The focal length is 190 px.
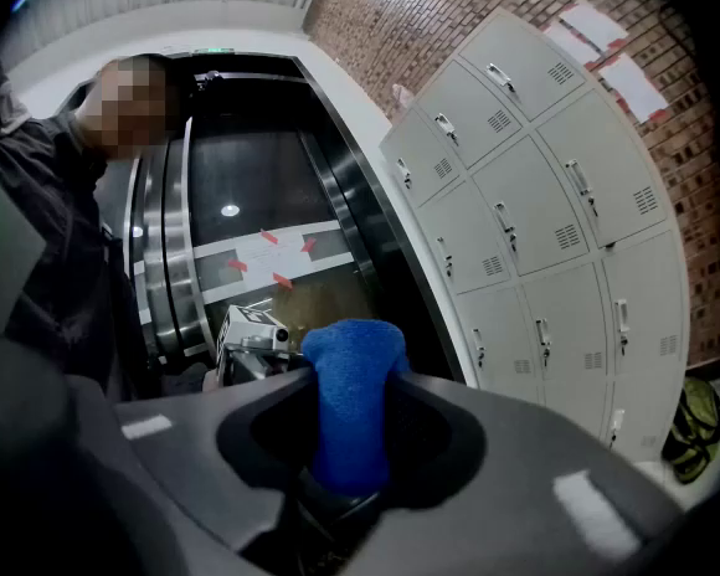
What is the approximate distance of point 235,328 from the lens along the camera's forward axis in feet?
0.645

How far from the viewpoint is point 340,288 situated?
2.818 feet

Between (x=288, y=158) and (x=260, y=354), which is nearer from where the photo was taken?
(x=260, y=354)

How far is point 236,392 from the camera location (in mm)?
65

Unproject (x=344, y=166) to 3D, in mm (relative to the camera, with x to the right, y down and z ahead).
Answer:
(-78, -650, 893)

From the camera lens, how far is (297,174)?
0.903 meters

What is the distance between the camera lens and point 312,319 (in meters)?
0.767

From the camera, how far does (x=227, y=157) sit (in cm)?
74.0

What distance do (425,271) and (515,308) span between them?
0.399 m

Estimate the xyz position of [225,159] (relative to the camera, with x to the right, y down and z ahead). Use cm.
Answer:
(-71.4, -68.2, 73.2)

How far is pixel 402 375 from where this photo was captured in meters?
0.088

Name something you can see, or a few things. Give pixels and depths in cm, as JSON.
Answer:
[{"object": "dark lift door", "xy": [250, 225], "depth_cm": 73.2}, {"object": "blue cloth", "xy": [350, 397], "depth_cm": 7.8}]

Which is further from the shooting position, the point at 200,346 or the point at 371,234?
the point at 371,234

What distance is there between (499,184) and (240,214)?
104.9cm

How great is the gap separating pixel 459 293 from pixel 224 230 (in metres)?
1.078

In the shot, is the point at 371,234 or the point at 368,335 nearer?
the point at 368,335

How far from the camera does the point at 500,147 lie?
451mm

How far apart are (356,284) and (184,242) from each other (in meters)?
0.790
